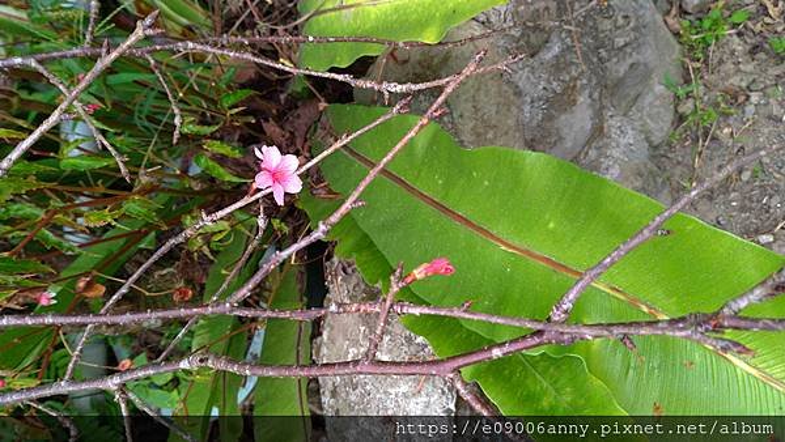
depth of the thin twig at (212, 220) - 56.3 centimetres
larger camera distance the gray rock at (370, 386) or the thick brown branch at (646, 234) - the gray rock
length of the thin twig at (212, 220) - 23.6 centimetres
the pink cherry blossom at (278, 173) z distance from camera - 60.6 centimetres
the thick brown branch at (646, 234) length estimate - 13.3 centimetres
the thick brown branch at (646, 234) ↔ the pink cherry blossom at (278, 173) distance - 21.9 centimetres
